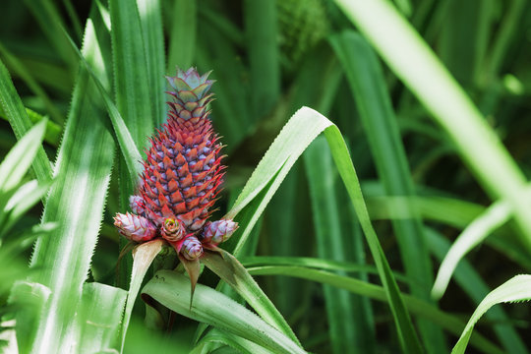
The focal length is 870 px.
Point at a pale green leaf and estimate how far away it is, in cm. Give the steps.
Position in the image: (470, 242)
Edge pixels: (432, 295), (504, 202)
Apparent size = √((504 - 432)² + (295 - 202)²) = 118 px
Actual size ≈ 11.7 cm
Depth = focal length × actual size / apparent size = 870 × 11.7 / 118 = 86.3 cm
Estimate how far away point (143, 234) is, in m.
0.689
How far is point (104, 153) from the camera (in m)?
0.780
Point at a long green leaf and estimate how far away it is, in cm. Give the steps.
Position in the image: (116, 125)
Edge pixels: (67, 34), (136, 180)
Apparent size = √((136 - 67)² + (180 - 34)²) = 161 px
Actual size ≈ 13.7 cm
Depth = focal length × actual size / apparent size = 870 × 13.7 / 161 = 74.0 cm
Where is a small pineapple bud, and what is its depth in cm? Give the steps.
Position in the image: (135, 227)
Edge pixels: (114, 218), (154, 235)
Apparent size = √((154 - 114)² + (235 - 218)²) = 43 px
Actual size ≈ 3.4 cm
Depth = focal length × actual size / apparent size = 870 × 3.4 / 43 = 68.8 cm
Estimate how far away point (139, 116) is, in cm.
80.8
